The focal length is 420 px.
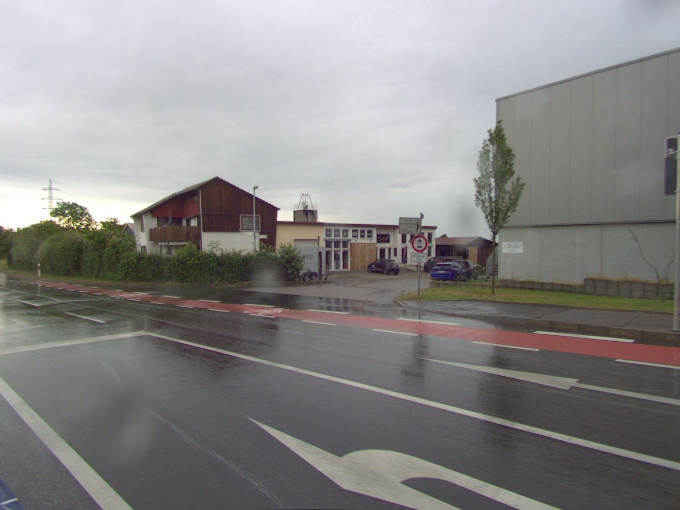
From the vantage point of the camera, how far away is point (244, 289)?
2682cm

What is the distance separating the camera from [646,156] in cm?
2058

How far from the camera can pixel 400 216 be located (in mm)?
14687

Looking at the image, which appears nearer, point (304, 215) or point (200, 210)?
point (200, 210)

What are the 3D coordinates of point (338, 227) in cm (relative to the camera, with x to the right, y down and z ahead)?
(-24, -281, 4454)

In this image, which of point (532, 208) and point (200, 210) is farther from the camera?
point (200, 210)

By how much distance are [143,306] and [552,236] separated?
24.2 m

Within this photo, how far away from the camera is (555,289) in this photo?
18.4m

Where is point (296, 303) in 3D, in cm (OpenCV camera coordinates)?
(-296, 314, 2798)

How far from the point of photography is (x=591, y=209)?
72.9 feet

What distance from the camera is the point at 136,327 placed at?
26057 mm

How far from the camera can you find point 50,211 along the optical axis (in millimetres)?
75640

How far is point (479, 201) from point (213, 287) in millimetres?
16322

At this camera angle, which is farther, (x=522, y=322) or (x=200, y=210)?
(x=200, y=210)

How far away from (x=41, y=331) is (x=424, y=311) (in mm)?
9166

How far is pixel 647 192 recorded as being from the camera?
20.6m

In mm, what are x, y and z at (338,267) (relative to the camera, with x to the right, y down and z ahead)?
(-183, 1349, 44753)

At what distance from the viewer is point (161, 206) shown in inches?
1621

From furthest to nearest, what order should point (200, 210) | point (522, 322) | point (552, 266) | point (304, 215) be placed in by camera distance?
point (304, 215) → point (200, 210) → point (552, 266) → point (522, 322)

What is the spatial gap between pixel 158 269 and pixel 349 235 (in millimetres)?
23302

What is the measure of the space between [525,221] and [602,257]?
417 cm

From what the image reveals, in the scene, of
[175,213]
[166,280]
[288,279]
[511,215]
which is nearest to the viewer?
[511,215]

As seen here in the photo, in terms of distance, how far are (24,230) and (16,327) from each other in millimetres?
42976
